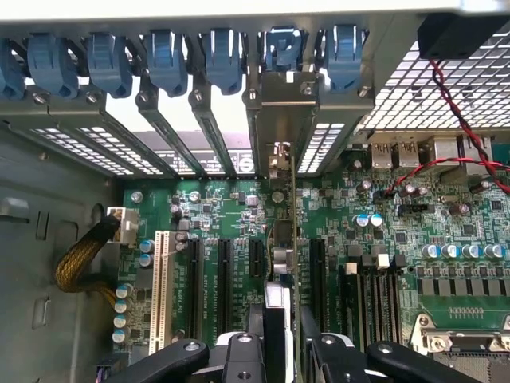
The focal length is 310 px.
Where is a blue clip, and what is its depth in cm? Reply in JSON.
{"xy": [52, 67], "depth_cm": 10.6}
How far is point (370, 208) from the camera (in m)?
0.217
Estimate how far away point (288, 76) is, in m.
0.115
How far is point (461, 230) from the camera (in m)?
0.211
